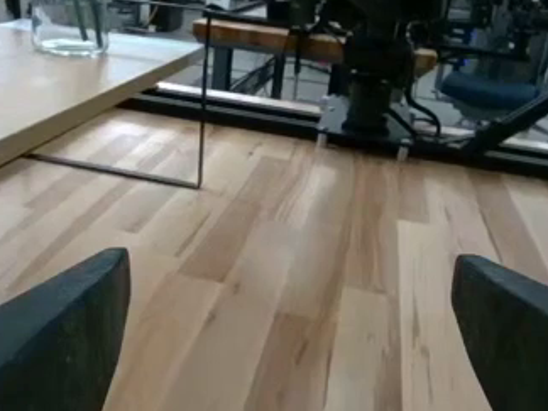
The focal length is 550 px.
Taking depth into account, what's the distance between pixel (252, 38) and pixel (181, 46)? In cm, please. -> approx. 14.2 centimeters
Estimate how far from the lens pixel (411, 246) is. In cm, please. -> approx. 51.2 centimeters
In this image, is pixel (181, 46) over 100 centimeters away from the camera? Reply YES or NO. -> NO
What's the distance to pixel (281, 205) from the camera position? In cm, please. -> approx. 56.0 centimeters
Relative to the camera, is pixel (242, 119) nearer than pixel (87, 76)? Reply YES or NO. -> NO
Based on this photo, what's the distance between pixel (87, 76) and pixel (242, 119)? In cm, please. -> approx. 42.9 centimeters
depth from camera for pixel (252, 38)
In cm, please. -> approx. 61.2 centimeters
